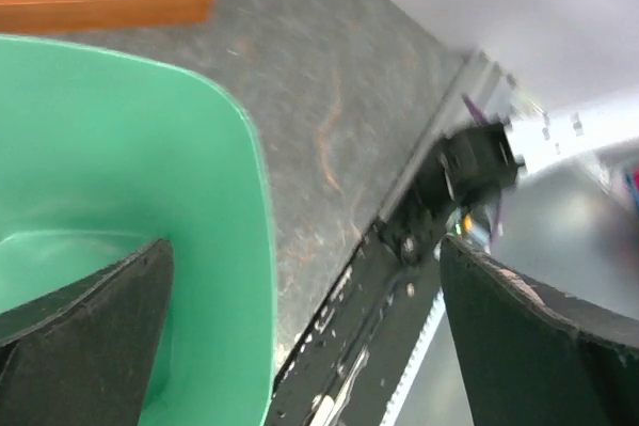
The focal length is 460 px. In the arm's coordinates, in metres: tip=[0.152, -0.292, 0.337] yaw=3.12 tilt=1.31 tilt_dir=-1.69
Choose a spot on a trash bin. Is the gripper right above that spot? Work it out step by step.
Trash bin: pixel (49, 152)
Going straight down, the gripper lands at: (186, 343)
Gap right in the image ~ -0.117 m
Gap up in the image ~ 0.105 m
Image right, in the arm's axes = (cos(yaw), sin(yaw)) = (cos(3.12), sin(3.12)) = (-1.000, 0.022)
Image up, in the arm's axes = (-sin(yaw), cos(yaw)) = (-0.022, -1.000)
Move = gap right * image right + gap up * image up = -0.117 * (-1.000, 0.022) + 0.105 * (-0.022, -1.000) = (0.115, -0.108) m
New position = tip + move = (0.152, -0.292) + (0.115, -0.108) = (0.267, -0.400) m
Length of the move = sqrt(0.115**2 + (-0.108)**2) = 0.158 m
Lined up (within 0.02 m)? 0.158 >= 0.02, so no
